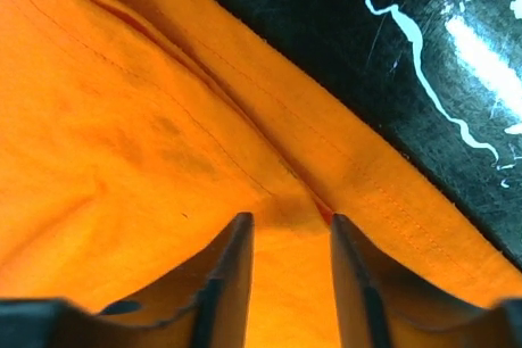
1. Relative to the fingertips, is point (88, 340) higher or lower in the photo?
lower
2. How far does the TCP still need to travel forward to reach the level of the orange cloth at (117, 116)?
2 cm
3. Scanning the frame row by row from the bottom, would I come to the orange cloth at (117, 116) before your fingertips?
no
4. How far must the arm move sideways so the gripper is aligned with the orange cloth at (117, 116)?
left: 6 cm
